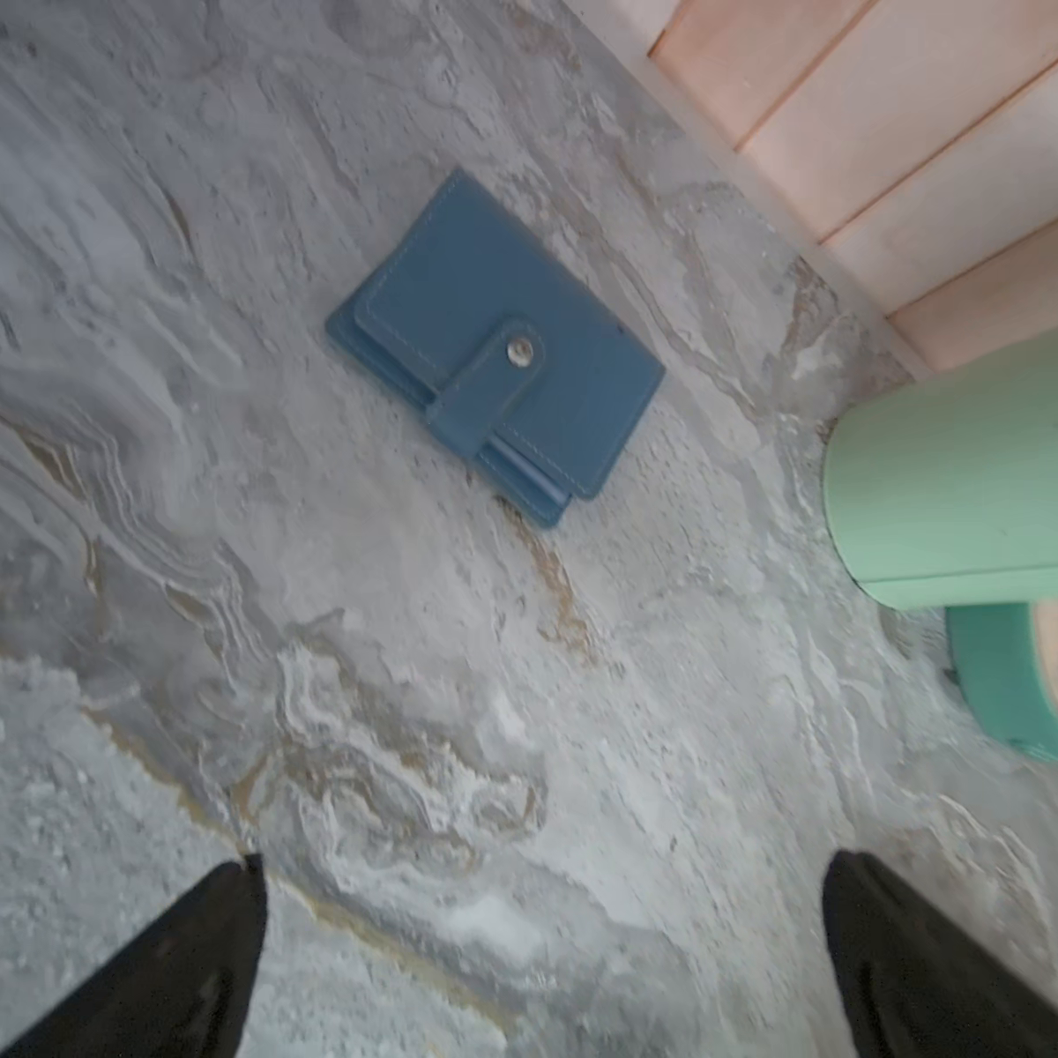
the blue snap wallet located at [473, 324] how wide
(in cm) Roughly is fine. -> Approx. 10 centimetres.
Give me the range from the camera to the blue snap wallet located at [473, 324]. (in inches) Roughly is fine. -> Approx. 8 inches.
